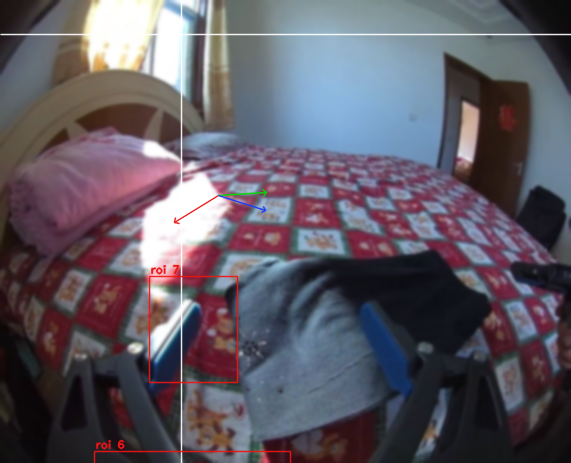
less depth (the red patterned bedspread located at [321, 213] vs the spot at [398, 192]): red patterned bedspread located at [321, 213]
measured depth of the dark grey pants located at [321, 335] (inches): 6.7
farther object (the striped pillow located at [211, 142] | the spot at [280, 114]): spot at [280, 114]
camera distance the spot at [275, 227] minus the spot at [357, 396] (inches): 10.6
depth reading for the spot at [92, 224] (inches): 14.2
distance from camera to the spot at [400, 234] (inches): 16.0
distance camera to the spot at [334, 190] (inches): 23.1
